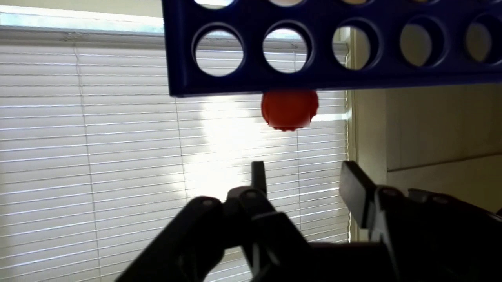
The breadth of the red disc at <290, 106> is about 2.9 centimetres.
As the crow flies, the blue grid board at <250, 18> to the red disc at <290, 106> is 4.7 centimetres.
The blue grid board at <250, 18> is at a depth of 13.8 centimetres.
